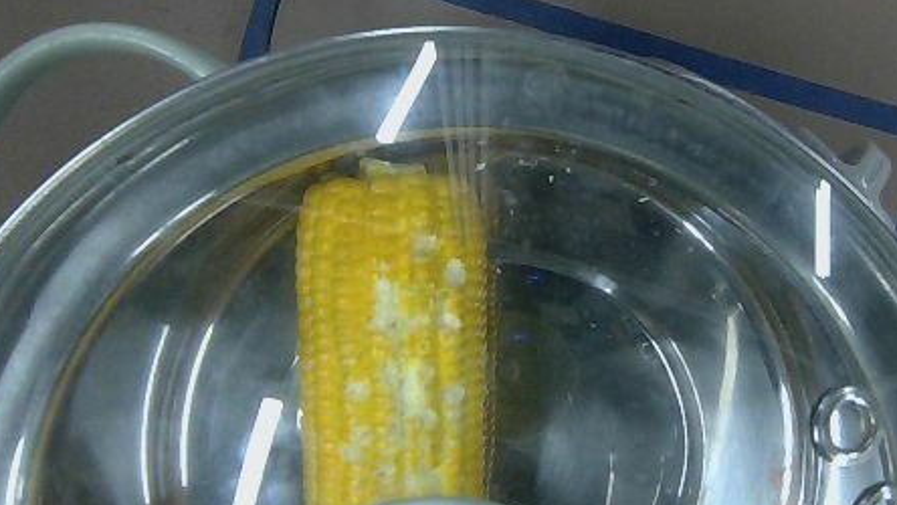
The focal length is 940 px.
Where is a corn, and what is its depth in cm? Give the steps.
Location: (390, 235)
Edge pixels: (300, 348), (485, 348)
Size in pixels = 485 - 300 = 185 px
Actual size ≈ 4.4 cm
Distance = focal length × actual size / size in pixels = 940 × 4.4 / 185 = 22.4 cm
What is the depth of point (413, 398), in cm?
22.2
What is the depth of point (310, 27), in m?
0.327
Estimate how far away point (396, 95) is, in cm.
20.0
